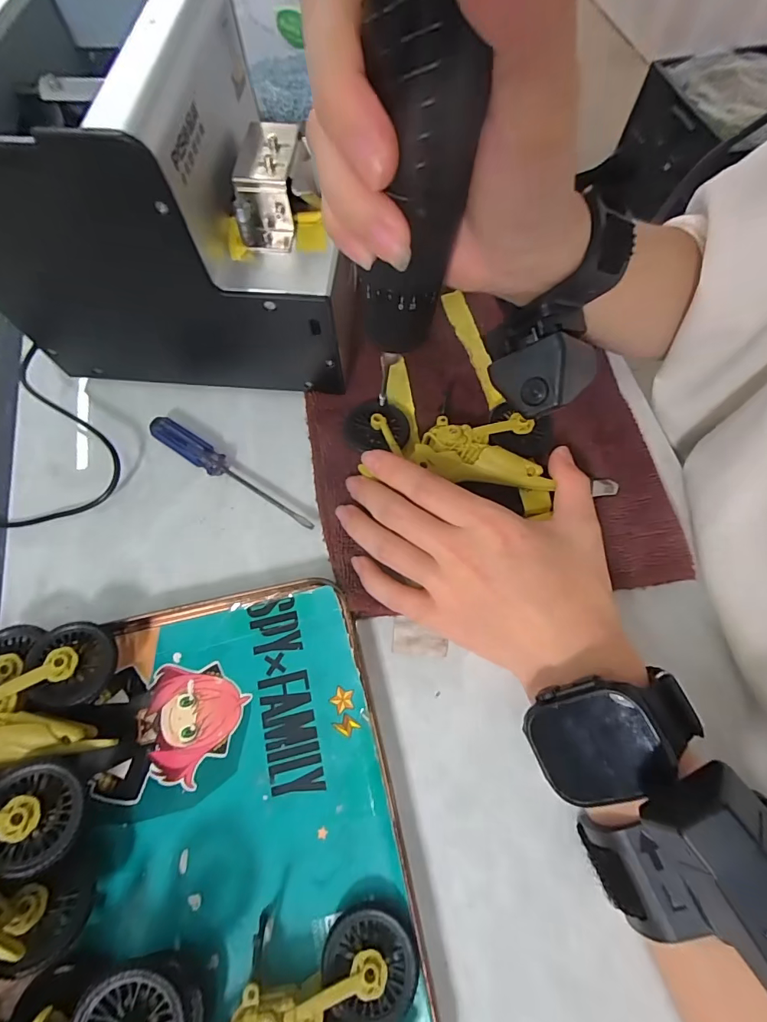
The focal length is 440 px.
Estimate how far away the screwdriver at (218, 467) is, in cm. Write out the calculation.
Opposite edges: (152, 421), (313, 529)
Physical size across the view ≈ 11.6 cm
Size in pixels = √((313 - 152)² + (529 - 421)²) = 194 px
Distance from the camera = focal length × physical size / size in pixels = 440 × 11.6 / 194 = 26.3 cm
